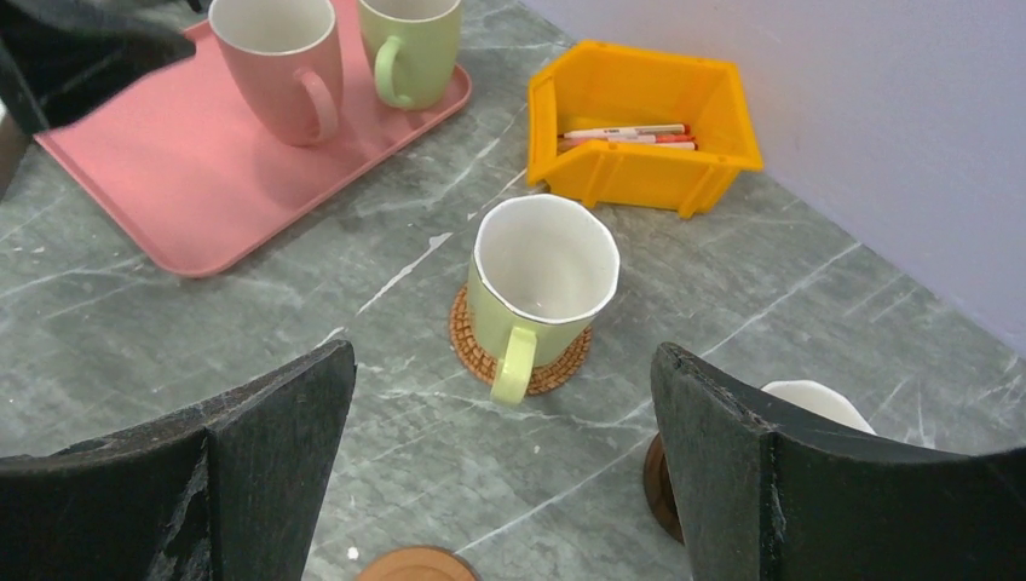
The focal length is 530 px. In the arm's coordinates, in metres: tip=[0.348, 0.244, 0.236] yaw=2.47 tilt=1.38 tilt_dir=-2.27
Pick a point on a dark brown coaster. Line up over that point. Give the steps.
Dark brown coaster: at (657, 484)
Going straight down, the gripper lands at: (466, 481)
Gap right in the image: about 0.128 m
Gap up in the image: about 0.001 m
Image right, in the arm's axes = (cos(yaw), sin(yaw)) = (cos(2.47), sin(2.47)) = (-0.783, 0.622)
Image up, in the arm's axes = (-sin(yaw), cos(yaw)) = (-0.622, -0.783)
Move = gap right * image right + gap up * image up = 0.128 * (-0.783, 0.622) + 0.001 * (-0.622, -0.783) = (-0.101, 0.079) m
Target = tip + move = (0.348, 0.244) + (-0.101, 0.079) = (0.247, 0.323) m
Distance to move = sqrt((-0.101)^2 + 0.079^2) = 0.128 m
Lined up to begin with (within 0.02 m)? 0.128 >= 0.02, so no
